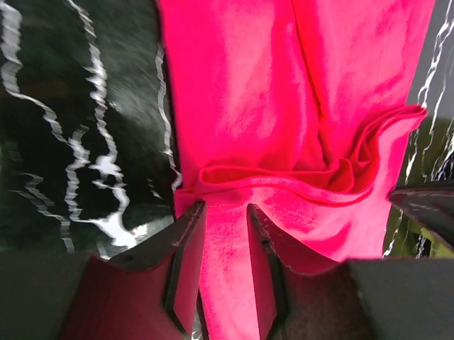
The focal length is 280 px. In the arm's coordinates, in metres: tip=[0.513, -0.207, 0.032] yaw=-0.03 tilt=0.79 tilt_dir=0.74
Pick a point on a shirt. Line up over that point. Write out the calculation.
Shirt: at (284, 92)
Going straight down, the gripper lands at: (220, 205)
Error right in the picture ≈ 0.042 m
Error up in the picture ≈ 0.059 m
Picture right, in the arm's axes = (cos(yaw), sin(yaw)) = (cos(-0.03), sin(-0.03)) = (1.000, -0.030)
Picture up, in the arm's axes = (-sin(yaw), cos(yaw)) = (0.030, 1.000)
Move = error right * picture right + error up * picture up = 0.042 * (1.000, -0.030) + 0.059 * (0.030, 1.000) = (0.044, 0.058) m
New position = tip + move = (0.513, -0.207) + (0.044, 0.058) = (0.557, -0.149) m
Length of the move = sqrt(0.044^2 + 0.058^2) = 0.073 m
Lined up before moving (within 0.02 m)? 0.073 >= 0.02, so no
